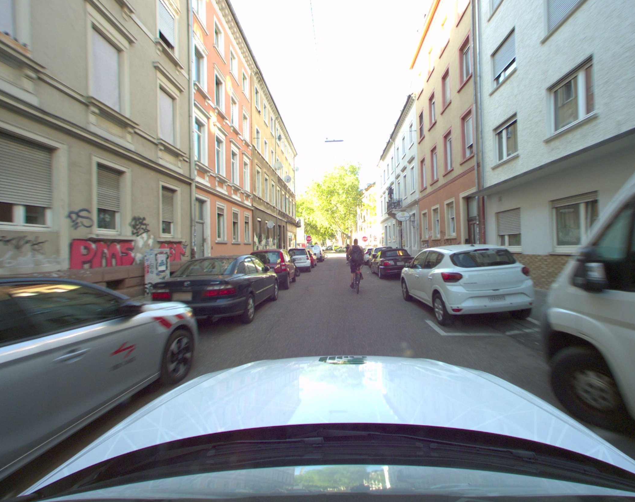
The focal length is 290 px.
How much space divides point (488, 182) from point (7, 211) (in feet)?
44.6

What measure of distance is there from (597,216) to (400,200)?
81.9 ft

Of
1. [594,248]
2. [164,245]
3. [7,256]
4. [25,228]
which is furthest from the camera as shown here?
[164,245]

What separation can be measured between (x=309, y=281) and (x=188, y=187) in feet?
20.6

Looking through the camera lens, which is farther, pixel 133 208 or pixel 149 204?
pixel 149 204

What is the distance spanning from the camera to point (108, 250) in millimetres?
8263

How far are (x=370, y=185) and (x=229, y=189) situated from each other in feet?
175

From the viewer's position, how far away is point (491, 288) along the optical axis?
511 centimetres

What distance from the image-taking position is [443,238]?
15.6 m

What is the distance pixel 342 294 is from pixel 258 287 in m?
3.09

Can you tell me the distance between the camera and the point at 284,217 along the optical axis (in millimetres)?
33043

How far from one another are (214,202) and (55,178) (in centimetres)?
822

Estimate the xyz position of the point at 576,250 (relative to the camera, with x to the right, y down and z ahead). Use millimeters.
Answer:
(2091, -1, 2215)

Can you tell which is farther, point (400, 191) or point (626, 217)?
point (400, 191)

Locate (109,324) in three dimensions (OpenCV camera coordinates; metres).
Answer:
(-1.88, 0.66, 2.85)

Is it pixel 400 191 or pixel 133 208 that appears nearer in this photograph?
pixel 133 208

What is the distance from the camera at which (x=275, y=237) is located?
94.7 ft

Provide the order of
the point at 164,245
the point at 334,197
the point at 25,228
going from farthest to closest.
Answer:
the point at 334,197 → the point at 164,245 → the point at 25,228

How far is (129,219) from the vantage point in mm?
9040

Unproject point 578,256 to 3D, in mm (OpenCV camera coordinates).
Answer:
(2076, 46, 2184)

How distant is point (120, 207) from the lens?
8.90m

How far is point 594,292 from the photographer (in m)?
2.21

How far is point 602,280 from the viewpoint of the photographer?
7.09ft
